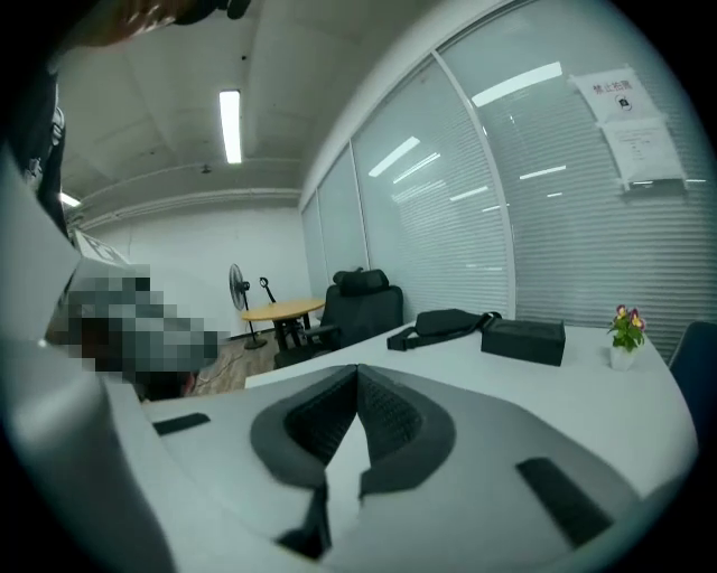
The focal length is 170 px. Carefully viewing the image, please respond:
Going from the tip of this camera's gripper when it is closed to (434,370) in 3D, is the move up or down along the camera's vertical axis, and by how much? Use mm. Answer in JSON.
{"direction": "down", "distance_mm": 186}

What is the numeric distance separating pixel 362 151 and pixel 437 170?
0.85m

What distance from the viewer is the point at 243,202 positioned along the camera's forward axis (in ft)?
9.23

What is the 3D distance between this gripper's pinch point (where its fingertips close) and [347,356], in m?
0.51

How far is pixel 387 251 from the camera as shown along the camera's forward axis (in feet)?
4.12

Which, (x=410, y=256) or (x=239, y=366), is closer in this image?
(x=410, y=256)

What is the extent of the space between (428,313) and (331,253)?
1696 mm

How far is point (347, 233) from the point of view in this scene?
5.616ft

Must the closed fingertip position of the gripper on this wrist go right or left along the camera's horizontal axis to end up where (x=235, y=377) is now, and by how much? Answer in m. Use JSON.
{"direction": "left", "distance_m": 1.364}

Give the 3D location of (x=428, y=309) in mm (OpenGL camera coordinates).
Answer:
(433, -157, -1000)

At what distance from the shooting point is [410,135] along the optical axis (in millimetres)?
846

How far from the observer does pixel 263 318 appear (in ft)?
4.46

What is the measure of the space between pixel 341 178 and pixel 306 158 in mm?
1560

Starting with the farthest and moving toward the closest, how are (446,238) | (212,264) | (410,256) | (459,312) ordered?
(212,264), (410,256), (446,238), (459,312)

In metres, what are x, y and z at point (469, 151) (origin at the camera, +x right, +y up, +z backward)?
(0.532, 0.638, -0.596)

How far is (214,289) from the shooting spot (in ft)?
8.55

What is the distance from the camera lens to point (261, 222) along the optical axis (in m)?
2.98

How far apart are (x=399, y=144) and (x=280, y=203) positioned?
2.99 metres

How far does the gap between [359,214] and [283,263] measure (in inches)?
88.78

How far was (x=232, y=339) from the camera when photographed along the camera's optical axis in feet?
8.89

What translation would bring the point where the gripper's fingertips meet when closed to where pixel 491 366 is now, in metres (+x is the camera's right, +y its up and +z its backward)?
(0.362, -0.168, -0.251)

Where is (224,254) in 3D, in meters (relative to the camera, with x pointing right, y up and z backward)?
(-2.558, 0.568, -2.693)

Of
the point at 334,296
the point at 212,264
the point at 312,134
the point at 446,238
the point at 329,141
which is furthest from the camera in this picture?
the point at 212,264

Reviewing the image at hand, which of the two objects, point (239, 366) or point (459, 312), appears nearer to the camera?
point (459, 312)

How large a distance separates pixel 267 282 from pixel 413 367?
2.67 meters

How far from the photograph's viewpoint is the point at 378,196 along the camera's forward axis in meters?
1.23

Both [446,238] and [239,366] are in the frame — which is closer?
[446,238]
